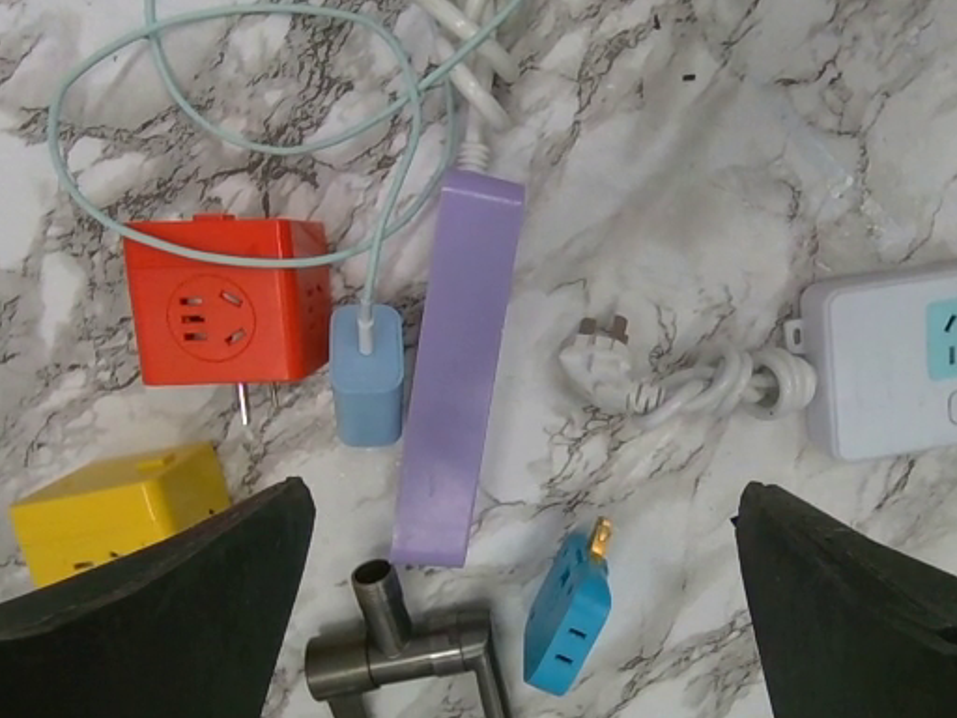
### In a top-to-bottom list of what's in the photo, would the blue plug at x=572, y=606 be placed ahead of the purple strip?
No.

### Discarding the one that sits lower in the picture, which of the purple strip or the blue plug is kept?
The purple strip.

